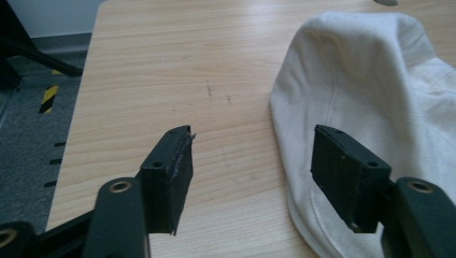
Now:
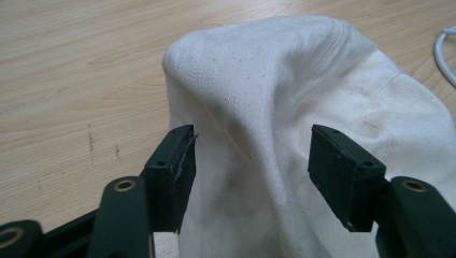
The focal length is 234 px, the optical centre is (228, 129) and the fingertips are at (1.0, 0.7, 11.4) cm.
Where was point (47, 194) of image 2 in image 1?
[180, 115]
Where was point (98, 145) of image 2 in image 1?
[214, 93]
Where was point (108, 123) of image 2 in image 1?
[221, 81]
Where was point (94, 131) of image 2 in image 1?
[211, 85]
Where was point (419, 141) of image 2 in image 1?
out of view
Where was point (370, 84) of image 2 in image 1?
[431, 74]
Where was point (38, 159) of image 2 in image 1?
[171, 94]
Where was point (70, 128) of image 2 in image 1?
[193, 80]
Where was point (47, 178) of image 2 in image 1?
[179, 106]
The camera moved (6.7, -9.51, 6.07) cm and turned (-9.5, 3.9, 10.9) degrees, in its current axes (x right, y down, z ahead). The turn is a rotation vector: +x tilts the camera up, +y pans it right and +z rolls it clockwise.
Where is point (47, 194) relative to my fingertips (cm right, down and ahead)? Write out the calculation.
Match in image 1: (180, 115)
Lens distortion: small
Corrected for the turn = (180, 115) rotated by (9.5, -3.9, -10.9) degrees = (156, 86)
Disparity in x = 156 - 47 = 109 px
Pixels from centre = 156 - 228 = -72 px
Depth = (focal length * move right - pixels from centre * move ahead) / disparity = (234 * 6.7 - (-72) * 6.07) / 109 = (1567.8 - (-437.04)) / 109 = 2004.84 / 109 = 18.4 cm
Right of the camera = (x - centre x) * depth / focal length = (47 - 228) * 18.4 / 234 = -14.2 cm
Down from the camera = (y - centre y) * depth / focal length = (194 - 129) * 18.4 / 234 = 5.1 cm
Offset = (right, down, depth) - fingertips = (-14.2, 5.1, 18.4) - (1.0, 0.7, 11.4) = (-15.2, 4.4, 7.0) cm
Would the fingertips close on that exact spot? no
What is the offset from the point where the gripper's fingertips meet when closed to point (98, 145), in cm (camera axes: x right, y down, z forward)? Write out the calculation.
Match in image 1: (214, 93)
Lens distortion: small
Corrected for the turn = (214, 93) rotated by (9.5, -3.9, -10.9) degrees = (186, 57)
Disparity in x = 186 - 98 = 88 px
Pixels from centre = 186 - 228 = -42 px
Depth = (focal length * move right - pixels from centre * move ahead) / disparity = (234 * 6.7 - (-42) * 6.07) / 88 = (1567.8 - (-254.94)) / 88 = 1822.74 / 88 = 20.7 cm
Right of the camera = (x - centre x) * depth / focal length = (98 - 228) * 20.7 / 234 = -11.5 cm
Down from the camera = (y - centre y) * depth / focal length = (145 - 129) * 20.7 / 234 = 1.4 cm
Offset = (right, down, depth) - fingertips = (-11.5, 1.4, 20.7) - (1.0, 0.7, 11.4) = (-12.5, 0.7, 9.3) cm
Would the fingertips close on that exact spot? no
